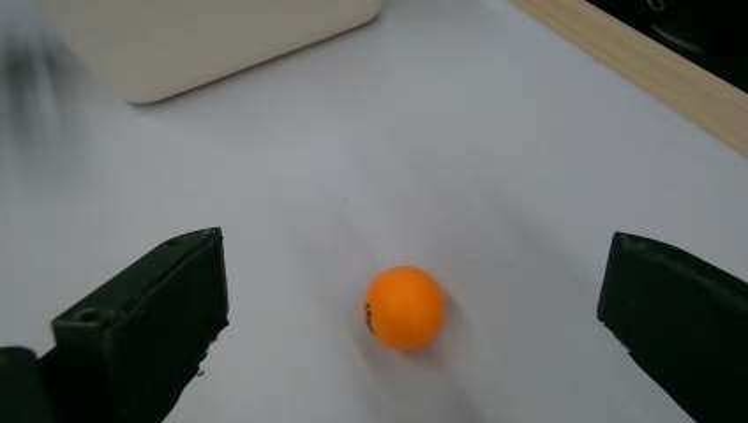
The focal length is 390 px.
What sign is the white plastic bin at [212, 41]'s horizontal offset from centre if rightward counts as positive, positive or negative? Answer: Negative
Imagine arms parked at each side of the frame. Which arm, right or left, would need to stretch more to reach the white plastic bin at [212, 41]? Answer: Right
